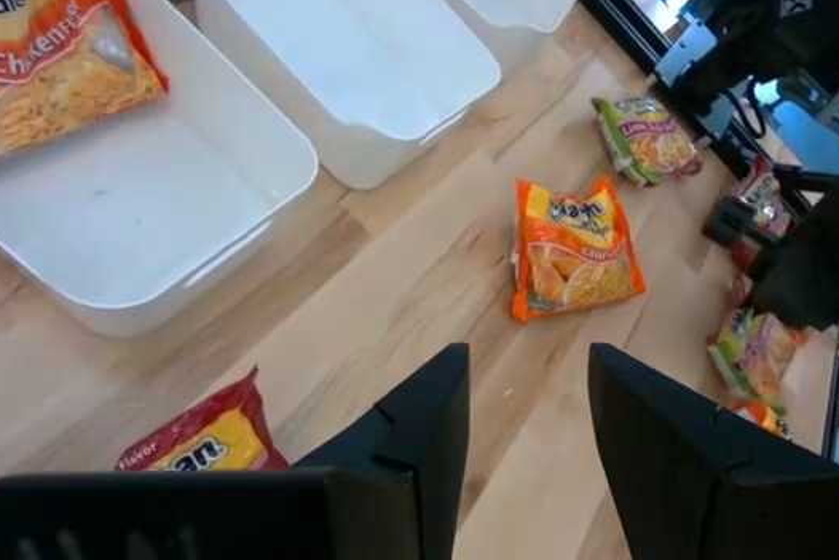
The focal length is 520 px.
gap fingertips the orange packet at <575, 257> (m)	0.322
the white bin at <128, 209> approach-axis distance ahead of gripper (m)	0.197
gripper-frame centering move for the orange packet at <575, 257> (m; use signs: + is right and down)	0.065, 0.073
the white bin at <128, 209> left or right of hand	left
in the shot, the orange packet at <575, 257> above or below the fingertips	above
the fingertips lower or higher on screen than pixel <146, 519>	higher
